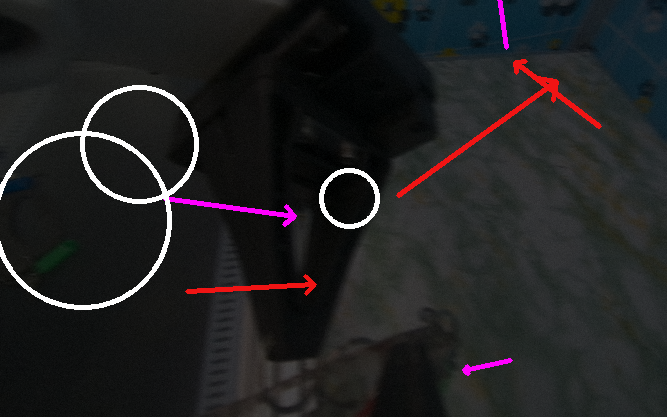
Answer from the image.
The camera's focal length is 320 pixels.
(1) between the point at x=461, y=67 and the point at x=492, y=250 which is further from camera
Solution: the point at x=461, y=67
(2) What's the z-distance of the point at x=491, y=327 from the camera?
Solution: ~46.0 cm
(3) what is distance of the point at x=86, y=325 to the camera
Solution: ~52.8 cm
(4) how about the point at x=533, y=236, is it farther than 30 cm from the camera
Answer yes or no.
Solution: yes
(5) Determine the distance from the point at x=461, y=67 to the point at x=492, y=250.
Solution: ~47.9 cm
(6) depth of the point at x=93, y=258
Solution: ~59.6 cm
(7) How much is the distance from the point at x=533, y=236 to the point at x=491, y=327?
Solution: ~19.0 cm
